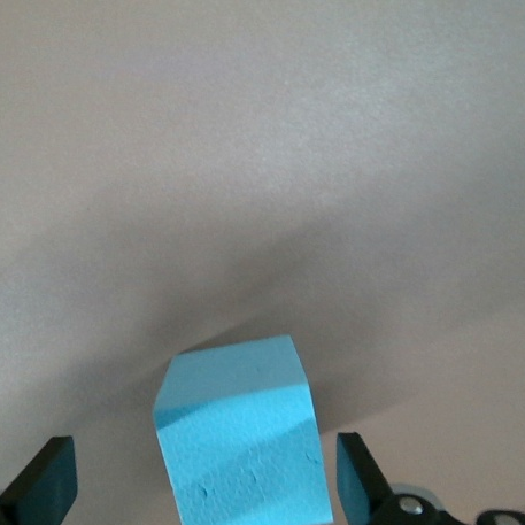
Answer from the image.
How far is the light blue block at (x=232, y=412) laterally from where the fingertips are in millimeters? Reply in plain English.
9 millimeters right to line up with the light blue block at (x=232, y=412).
